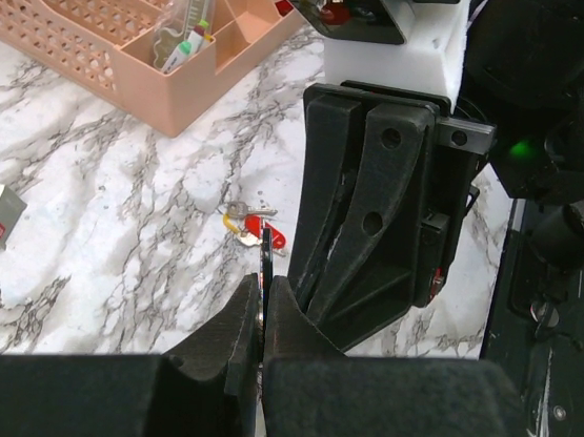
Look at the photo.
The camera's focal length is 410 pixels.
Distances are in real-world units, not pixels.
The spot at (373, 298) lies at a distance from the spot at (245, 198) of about 0.286 meters.
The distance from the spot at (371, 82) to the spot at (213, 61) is 0.339 meters.
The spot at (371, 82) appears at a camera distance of 0.175 meters.
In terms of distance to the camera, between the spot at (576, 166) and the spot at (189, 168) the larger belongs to the spot at (189, 168).
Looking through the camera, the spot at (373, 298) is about 0.187 meters away.
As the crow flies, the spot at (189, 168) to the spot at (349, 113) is 0.331 meters.
